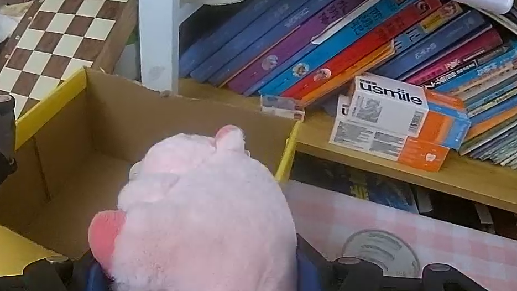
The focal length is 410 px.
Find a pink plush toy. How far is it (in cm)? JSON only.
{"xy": [200, 230], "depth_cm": 10.7}
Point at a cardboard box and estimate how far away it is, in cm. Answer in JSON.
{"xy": [351, 133], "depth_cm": 45.8}
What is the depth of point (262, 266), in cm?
10.7
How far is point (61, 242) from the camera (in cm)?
39.6
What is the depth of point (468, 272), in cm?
37.8
